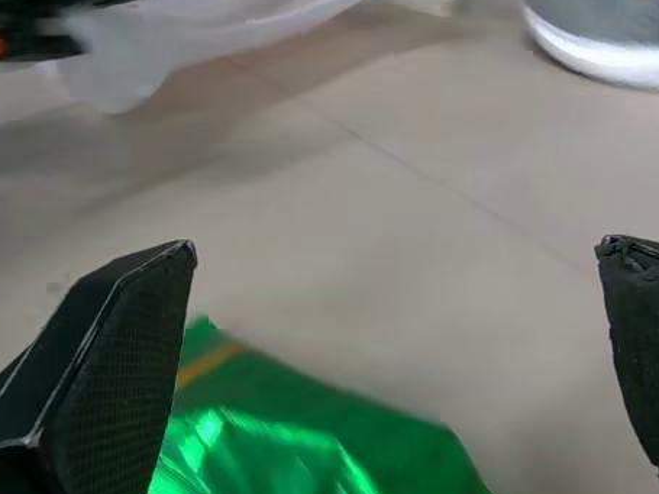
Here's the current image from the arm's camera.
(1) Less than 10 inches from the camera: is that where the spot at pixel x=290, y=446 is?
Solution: yes
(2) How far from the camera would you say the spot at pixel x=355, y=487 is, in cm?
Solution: Seen from the camera, the spot at pixel x=355, y=487 lies at a depth of 13.6 centimeters.
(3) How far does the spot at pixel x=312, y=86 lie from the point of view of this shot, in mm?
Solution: In this image, the depth of the spot at pixel x=312, y=86 is roughly 429 millimeters.
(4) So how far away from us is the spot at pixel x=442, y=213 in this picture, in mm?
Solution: Relative to the camera, the spot at pixel x=442, y=213 sits at a depth of 295 millimeters.
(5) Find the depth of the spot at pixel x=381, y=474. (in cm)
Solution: Seen from the camera, the spot at pixel x=381, y=474 lies at a depth of 13.8 centimeters.
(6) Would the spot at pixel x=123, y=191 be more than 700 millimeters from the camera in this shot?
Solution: no
